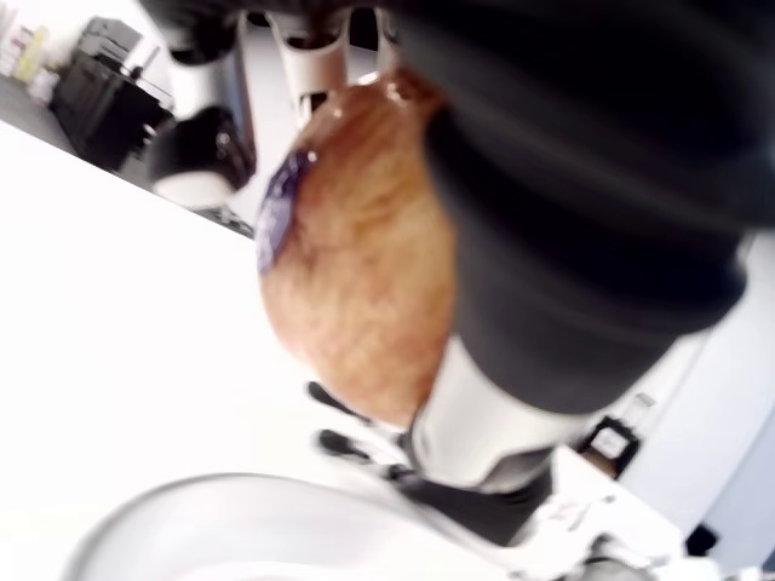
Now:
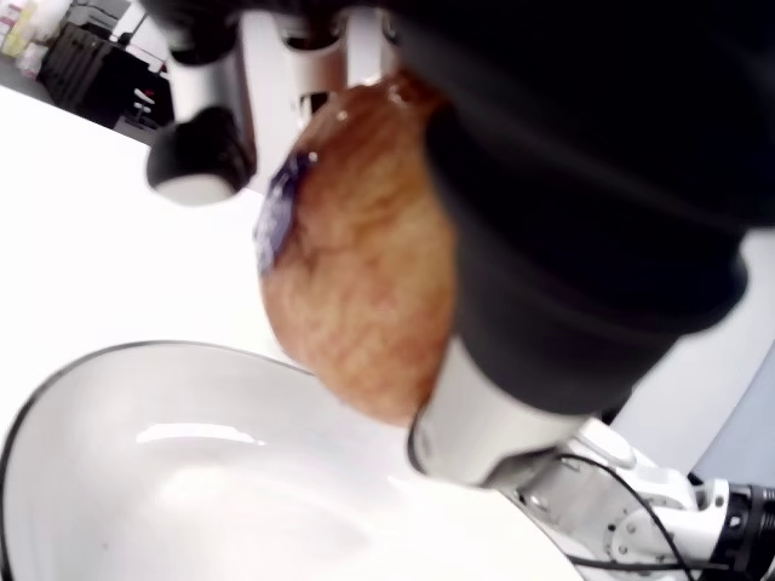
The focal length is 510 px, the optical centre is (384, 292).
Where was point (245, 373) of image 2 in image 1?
[276, 503]
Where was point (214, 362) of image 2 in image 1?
[244, 495]
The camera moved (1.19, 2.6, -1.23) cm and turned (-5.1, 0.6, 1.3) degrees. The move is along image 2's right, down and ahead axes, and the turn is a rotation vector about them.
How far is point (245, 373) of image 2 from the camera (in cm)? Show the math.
Match in image 1: (276, 503)
Lens distortion: too large to triangulate
Estimated depth: about 15.8 cm
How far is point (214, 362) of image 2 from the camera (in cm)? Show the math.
Match in image 1: (244, 495)
Lens distortion: too large to triangulate
Estimated depth: about 15.0 cm
